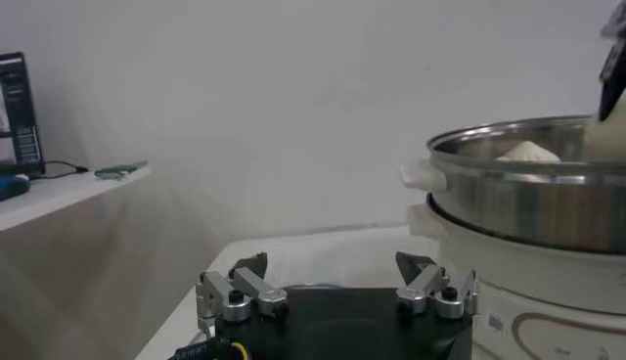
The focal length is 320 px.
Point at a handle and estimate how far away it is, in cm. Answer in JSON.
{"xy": [423, 176], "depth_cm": 35.4}
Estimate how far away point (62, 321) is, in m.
0.91
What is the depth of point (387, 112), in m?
0.66
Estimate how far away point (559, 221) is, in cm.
25.4
